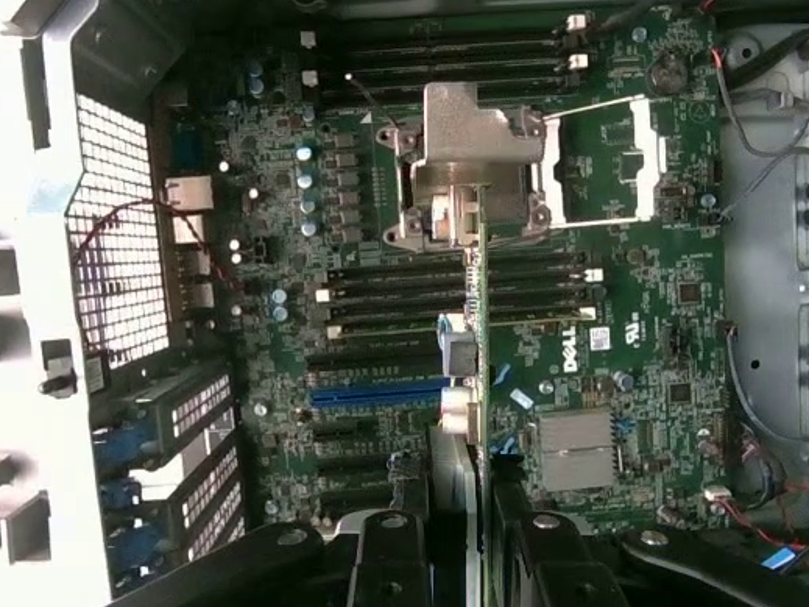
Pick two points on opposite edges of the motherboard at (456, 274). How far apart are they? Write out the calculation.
Physical size ≈ 27.7 cm
Endpoints: (229, 281), (721, 267)
Size in pixels = √((721 − 229)² + (281 − 267)²) = 492 px
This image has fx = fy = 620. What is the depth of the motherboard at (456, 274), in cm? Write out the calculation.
Distance from the camera = focal length × physical size ÷ size in pixels = 620 × 27.7 ÷ 492 = 34.9 cm
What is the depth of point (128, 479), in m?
0.244
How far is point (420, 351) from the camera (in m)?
0.349
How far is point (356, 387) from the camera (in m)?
0.352
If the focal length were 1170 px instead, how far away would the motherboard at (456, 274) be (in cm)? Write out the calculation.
Distance from the camera = focal length × physical size ÷ size in pixels = 1170 × 27.7 ÷ 492 = 65.9 cm
